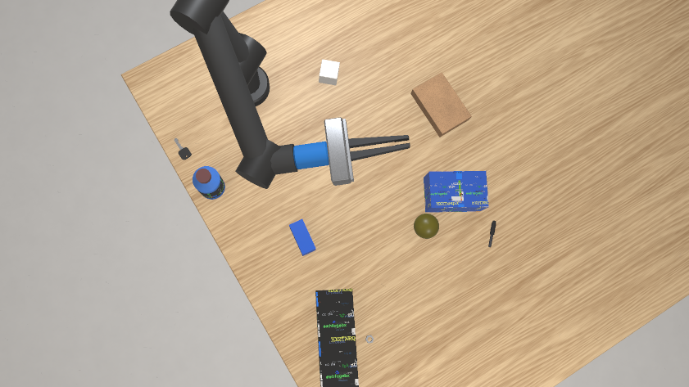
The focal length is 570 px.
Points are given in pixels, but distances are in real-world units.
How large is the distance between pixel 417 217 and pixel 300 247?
0.885ft

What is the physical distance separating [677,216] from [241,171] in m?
1.016

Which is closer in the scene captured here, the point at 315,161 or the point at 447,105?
the point at 315,161

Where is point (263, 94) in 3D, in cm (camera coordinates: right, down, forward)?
(-18.6, -22.7, 130.6)

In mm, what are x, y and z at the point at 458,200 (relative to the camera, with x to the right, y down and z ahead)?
(250, 16, 1259)

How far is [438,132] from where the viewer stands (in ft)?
4.387

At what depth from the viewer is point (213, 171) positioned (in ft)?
3.956

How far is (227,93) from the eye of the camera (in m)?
1.071

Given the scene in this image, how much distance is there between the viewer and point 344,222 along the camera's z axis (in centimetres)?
129.8

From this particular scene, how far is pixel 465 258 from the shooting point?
1.301 metres

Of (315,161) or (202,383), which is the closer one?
(315,161)

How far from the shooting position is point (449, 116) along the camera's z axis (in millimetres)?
1331

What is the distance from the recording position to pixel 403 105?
136.0 cm

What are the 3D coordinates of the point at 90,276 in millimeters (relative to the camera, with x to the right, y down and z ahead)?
(-906, 295, 2028)

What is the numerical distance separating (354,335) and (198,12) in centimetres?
69.5

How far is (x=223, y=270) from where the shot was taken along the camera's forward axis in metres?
2.063

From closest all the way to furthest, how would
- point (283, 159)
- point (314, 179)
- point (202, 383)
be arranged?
1. point (283, 159)
2. point (314, 179)
3. point (202, 383)

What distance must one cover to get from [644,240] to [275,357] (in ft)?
4.112

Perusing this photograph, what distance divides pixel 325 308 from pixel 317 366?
14.1 cm

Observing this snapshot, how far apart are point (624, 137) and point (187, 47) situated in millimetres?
1068

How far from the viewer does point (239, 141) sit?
1121 millimetres

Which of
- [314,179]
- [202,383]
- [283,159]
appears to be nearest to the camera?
[283,159]
